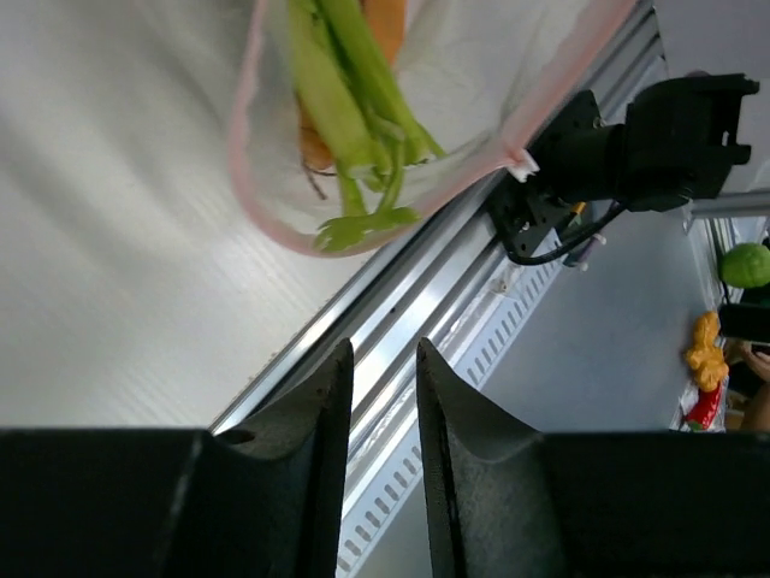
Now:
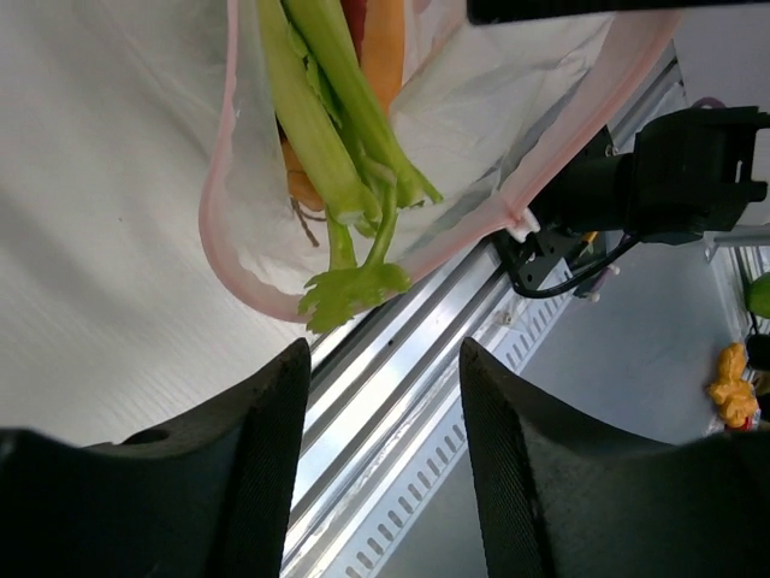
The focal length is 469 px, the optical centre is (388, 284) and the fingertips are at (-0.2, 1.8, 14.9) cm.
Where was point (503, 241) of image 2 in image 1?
[498, 211]
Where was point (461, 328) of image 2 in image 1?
[458, 296]
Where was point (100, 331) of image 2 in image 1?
[114, 293]
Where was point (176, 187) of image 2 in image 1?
[182, 135]
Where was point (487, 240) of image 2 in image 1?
[484, 208]
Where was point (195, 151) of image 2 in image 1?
[204, 104]
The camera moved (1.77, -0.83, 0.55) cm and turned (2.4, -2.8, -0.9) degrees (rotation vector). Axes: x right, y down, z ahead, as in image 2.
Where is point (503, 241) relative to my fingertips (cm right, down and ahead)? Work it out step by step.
In image 1: (498, 211)
Lens distortion: small
With the camera's turn undone = (498, 211) rotated by (-2.4, 2.8, 0.9) degrees = (523, 232)
Disparity in x = 523 - 503 = 20 px
Pixels from centre = 523 - 388 = 135 px
Depth = (focal length × move right - pixels from centre × move ahead) / disparity = (469 × 1.77 - 135 × 0.55) / 20 = (830.13 - 74.25) / 20 = 755.88 / 20 = 37.8 cm
Right of the camera = (x - centre x) × depth / focal length = (503 - 388) × 37.8 / 469 = 9.3 cm
Down from the camera = (y - centre y) × depth / focal length = (241 - 284) × 37.8 / 469 = -3.5 cm
From the fingertips = (right, down, depth) - fingertips = (9.3, -3.5, 37.8) - (-0.2, 1.8, 14.9) = (9.5, -5.3, 22.9) cm
Between the fingers? no
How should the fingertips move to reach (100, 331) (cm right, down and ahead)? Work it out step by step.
In image 1: (114, 293)
Lens distortion: small
With the camera's turn undone = (114, 293) rotated by (-2.4, 2.8, 0.9) degrees = (143, 308)
Disparity in x = 143 - 100 = 43 px
Pixels from centre = 143 - 388 = -245 px
Depth = (focal length × move right - pixels from centre × move ahead) / disparity = (469 × 1.77 - (-245) × 0.55) / 43 = (830.13 - (-134.75)) / 43 = 964.88 / 43 = 22.4 cm
Right of the camera ≈ -13.9 cm
Down from the camera ≈ 2.3 cm
From the fingertips = (right, down, depth) - fingertips = (-13.9, 2.3, 22.4) - (-0.2, 1.8, 14.9) = (-13.7, 0.5, 7.5) cm
Between the fingers? no
